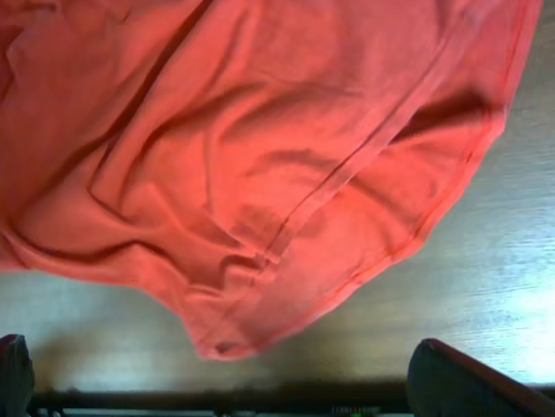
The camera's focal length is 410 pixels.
With respect to the gripper tips, the lateral displacement of the whole T-shirt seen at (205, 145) is 0.6 in left.
